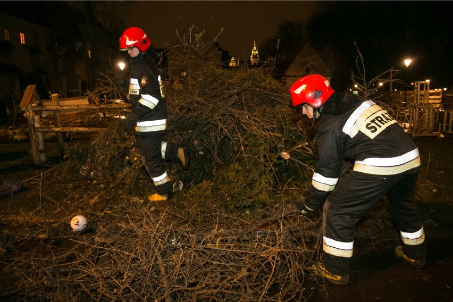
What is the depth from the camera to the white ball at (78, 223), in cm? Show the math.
Opposite edges: (69, 223), (87, 223)
Physical size parallel to the image plane ≈ 22.7 cm
Size in pixels = 87 − 69 = 18 px
Focal length ≈ 340 px
Depth = focal length × physical size / size in pixels = 340 × 22.7 / 18 = 428.8 cm
